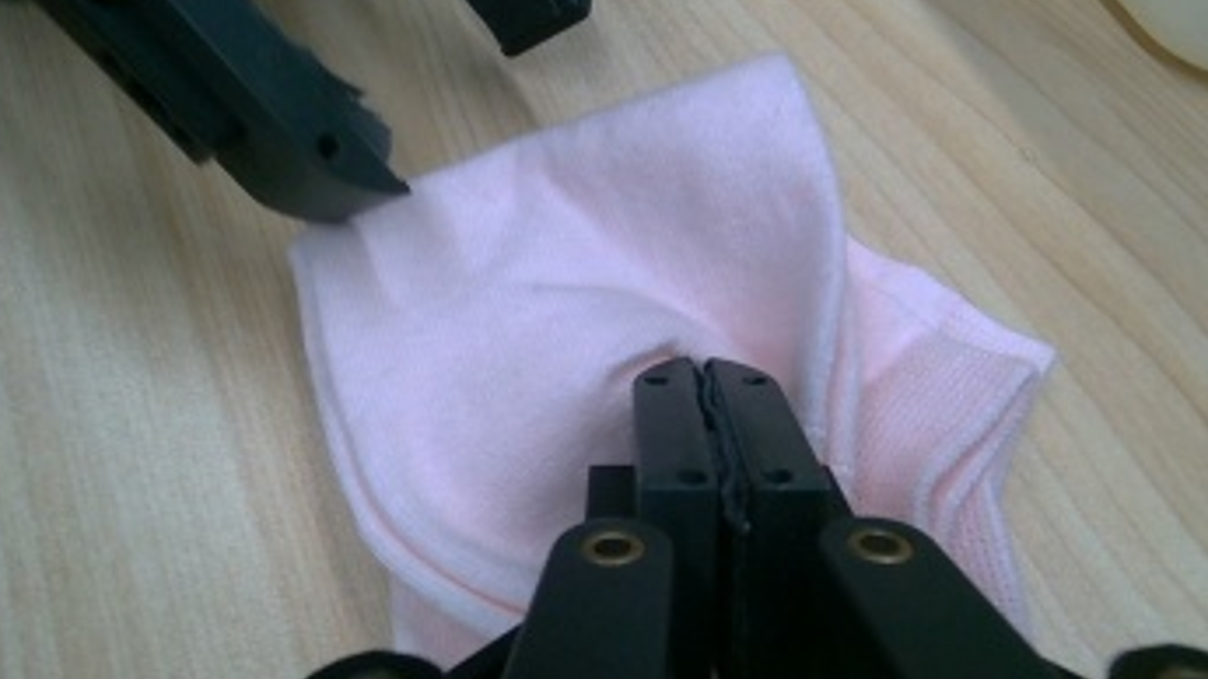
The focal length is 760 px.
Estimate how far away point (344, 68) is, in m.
0.142
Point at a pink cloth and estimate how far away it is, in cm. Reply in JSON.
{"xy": [632, 239], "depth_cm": 10.9}
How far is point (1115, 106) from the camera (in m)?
0.157
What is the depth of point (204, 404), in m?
0.115
